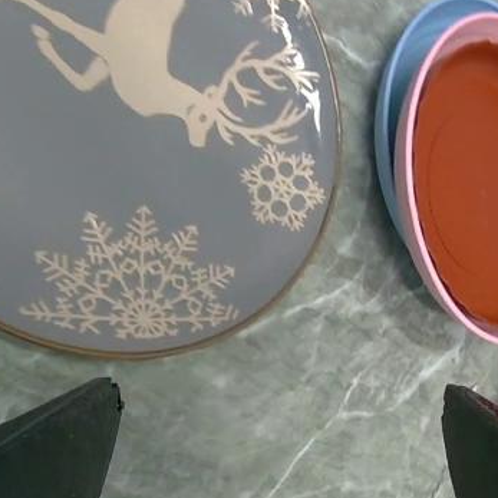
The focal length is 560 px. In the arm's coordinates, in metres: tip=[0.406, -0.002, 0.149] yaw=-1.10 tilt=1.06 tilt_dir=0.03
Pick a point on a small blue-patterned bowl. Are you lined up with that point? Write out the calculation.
Small blue-patterned bowl: pixel (442, 7)
Spot straight below the gripper: (110, 370)
Gap right in the image ≈ 0.183 m
Gap up in the image ≈ 0.220 m
Image right, in the arm's axes = (cos(yaw), sin(yaw)) = (cos(-1.10), sin(-1.10)) = (0.454, -0.891)
Image up, in the arm's axes = (-sin(yaw), cos(yaw)) = (0.891, 0.454)
Move = gap right * image right + gap up * image up = 0.183 * (0.454, -0.891) + 0.220 * (0.891, 0.454) = (0.279, -0.063) m
Target = tip + move = (0.406, -0.002) + (0.279, -0.063) = (0.685, -0.065) m
Length of the move = sqrt(0.279^2 + (-0.063)^2) = 0.286 m
Lined up (within 0.02 m)? 0.286 >= 0.02, so no
